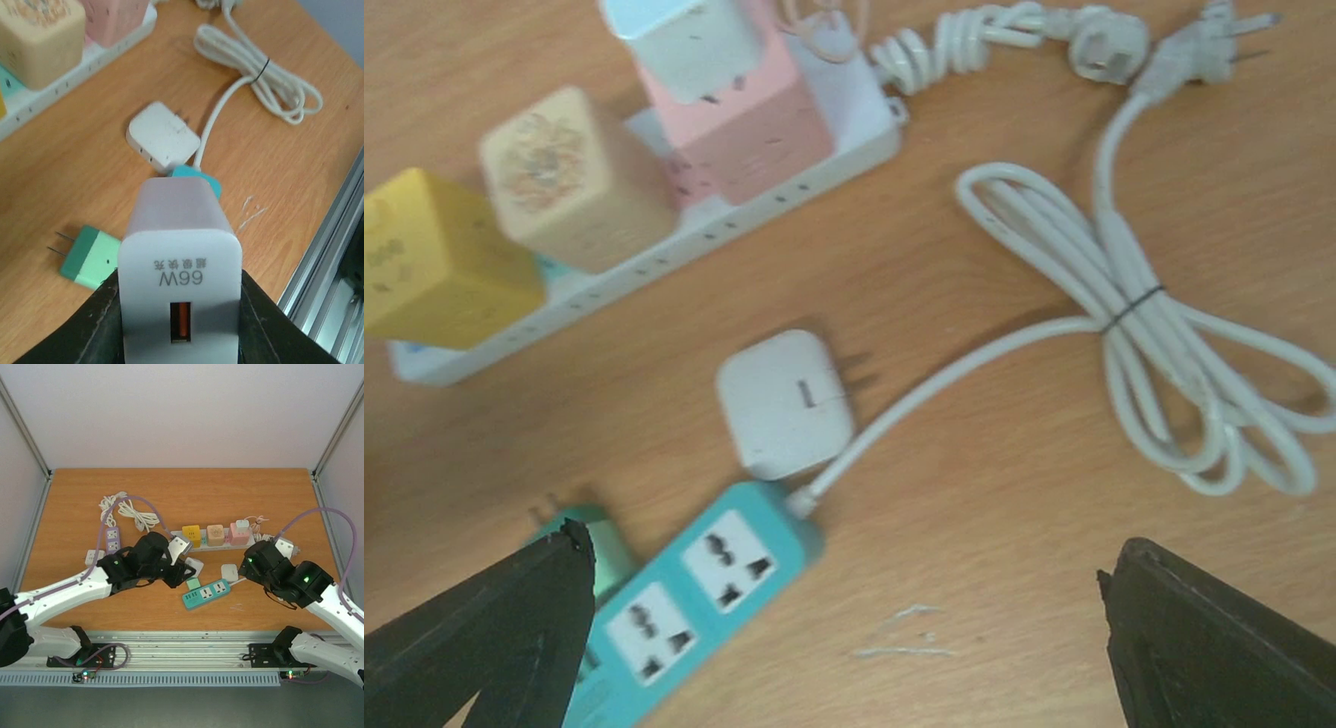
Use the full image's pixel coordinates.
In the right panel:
Operator: After going 30 cm forward, am I still short of the teal strip @ (691, 592)?
1. No
2. Yes
Robot: 1
Operator: In the wrist camera image, what side-to-side and up-down translation aligns the tool tip with the teal strip @ (691, 592)?
1. 7 cm right, then 14 cm up
2. 7 cm left, then 14 cm down
3. 7 cm left, then 14 cm up
4. 7 cm right, then 14 cm down
Robot: 2
Operator: how much do we shift the wrist sideways to center the fingers on the small plug @ (785, 402)
1. 3 cm left
2. 3 cm right
Robot: 1
Operator: How far ahead of the fingertips is the small plug @ (785, 402), measured along the gripper's pointing direction?
1. 38 cm
2. 18 cm
Robot: 2
